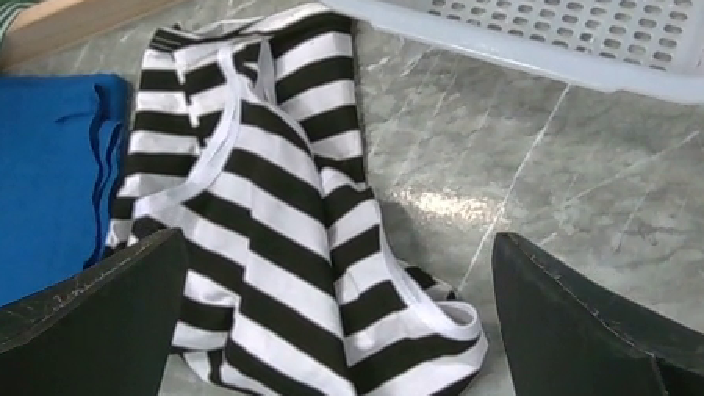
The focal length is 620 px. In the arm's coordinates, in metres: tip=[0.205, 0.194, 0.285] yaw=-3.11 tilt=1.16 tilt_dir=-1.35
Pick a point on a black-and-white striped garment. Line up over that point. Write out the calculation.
Black-and-white striped garment: at (302, 313)
Where the gripper would land: (523, 295)
Offset right in the picture ≈ -0.126 m
Offset up in the picture ≈ -0.011 m
Picture right, in the arm's axes = (cos(yaw), sin(yaw)) = (cos(-3.11), sin(-3.11)) = (-1.000, -0.032)
Picture up, in the arm's axes = (-sin(yaw), cos(yaw)) = (0.032, -1.000)
Move = offset right × picture right + offset up × picture up = -0.126 × (-1.000, -0.032) + (-0.011) × (0.032, -1.000) = (0.126, 0.015) m
Target = tip + move = (0.205, 0.194) + (0.126, 0.015) = (0.331, 0.209) m
Distance to move = √(0.126² + 0.015²) = 0.127 m
Lined up already (within 0.02 m)? 0.127 ≥ 0.02, so no
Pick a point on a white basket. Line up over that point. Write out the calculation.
White basket: at (687, 24)
Where the gripper would land: (523, 295)
Offset right in the picture ≈ 0.113 m
Offset up in the picture ≈ 0.166 m
Picture right, in the arm's axes = (cos(yaw), sin(yaw)) = (cos(-3.11), sin(-3.11)) = (-1.000, -0.032)
Picture up, in the arm's axes = (-sin(yaw), cos(yaw)) = (0.032, -1.000)
Move = offset right × picture right + offset up × picture up = 0.113 × (-1.000, -0.032) + 0.166 × (0.032, -1.000) = (-0.108, -0.170) m
Target = tip + move = (0.205, 0.194) + (-0.108, -0.170) = (0.097, 0.024) m
Distance to move = √((-0.108)² + (-0.170)²) = 0.201 m
Lined up already (within 0.02 m)? 0.201 ≥ 0.02, so no
